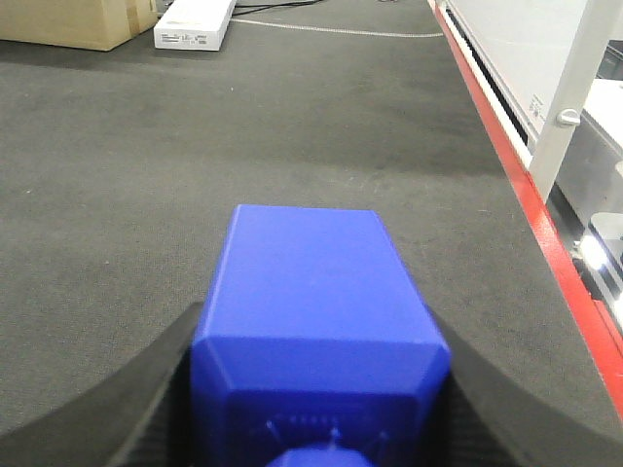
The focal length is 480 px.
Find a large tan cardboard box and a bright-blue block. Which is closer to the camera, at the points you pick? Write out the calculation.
Large tan cardboard box: at (98, 24), depth ≈ 101.4 cm
Bright-blue block: at (318, 344), depth ≈ 8.4 cm
Compare the depths: 8.4 < 101.4
Answer: bright-blue block
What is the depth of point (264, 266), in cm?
10.6
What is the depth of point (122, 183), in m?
0.622
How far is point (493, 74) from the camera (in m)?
0.993
